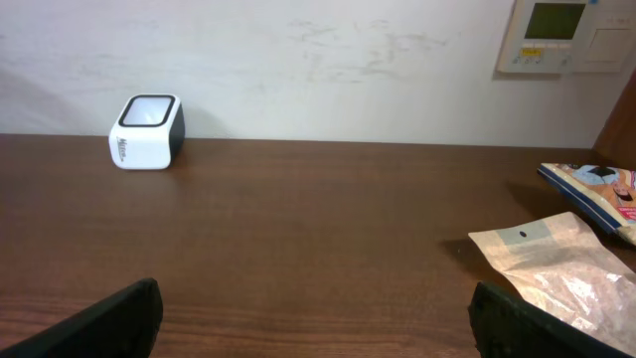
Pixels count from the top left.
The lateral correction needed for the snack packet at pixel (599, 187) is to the right.
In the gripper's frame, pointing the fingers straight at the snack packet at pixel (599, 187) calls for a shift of 32.2 cm right and 8.9 cm down.
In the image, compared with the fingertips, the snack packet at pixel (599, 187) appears higher.
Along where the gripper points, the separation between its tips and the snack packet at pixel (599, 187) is 25.6 cm.
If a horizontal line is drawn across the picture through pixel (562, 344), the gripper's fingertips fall above it.
